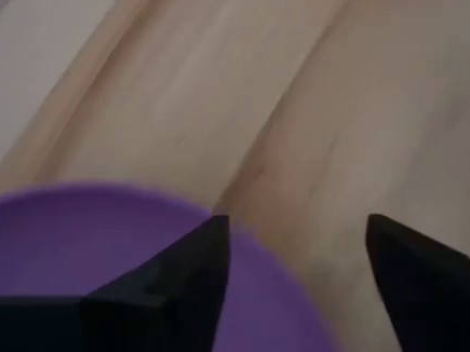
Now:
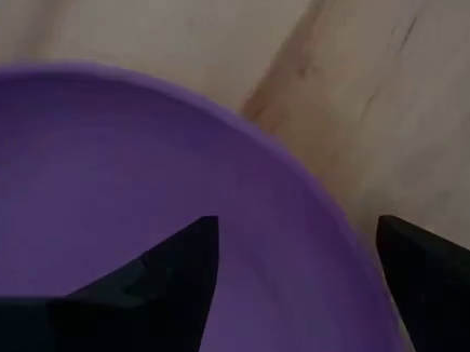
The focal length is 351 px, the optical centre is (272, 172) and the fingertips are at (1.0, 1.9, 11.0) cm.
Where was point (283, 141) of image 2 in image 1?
[249, 229]
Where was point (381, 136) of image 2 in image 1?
[321, 217]
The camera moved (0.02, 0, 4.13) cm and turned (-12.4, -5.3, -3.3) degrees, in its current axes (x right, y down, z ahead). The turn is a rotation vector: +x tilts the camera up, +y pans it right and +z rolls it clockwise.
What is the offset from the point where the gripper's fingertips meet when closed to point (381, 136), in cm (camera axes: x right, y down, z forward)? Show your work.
In image 1: (321, 217)
Lens distortion: small
Corrected for the turn = (321, 217) rotated by (12.4, 5.3, 3.3) degrees = (354, 145)
Disparity in x = 354 - 381 = -27 px
Pixels from centre = 354 - 272 = 82 px
Depth = (focal length * move right - pixels from centre * move ahead) / disparity = (351 * 0.02 - 82 * 4.13) / (-27) = (7.02 - 338.66) / (-27) = -331.64 / (-27) = 12.3 cm
Right of the camera = (x - centre x) * depth / focal length = (381 - 272) * 12.3 / 351 = 3.8 cm
Down from the camera = (y - centre y) * depth / focal length = (136 - 172) * 12.3 / 351 = -1.3 cm
From the fingertips = (right, down, depth) - fingertips = (3.8, -1.3, 12.3) - (1.0, 1.9, 11.0) = (2.8, -3.2, 1.3) cm
Between the fingers? no
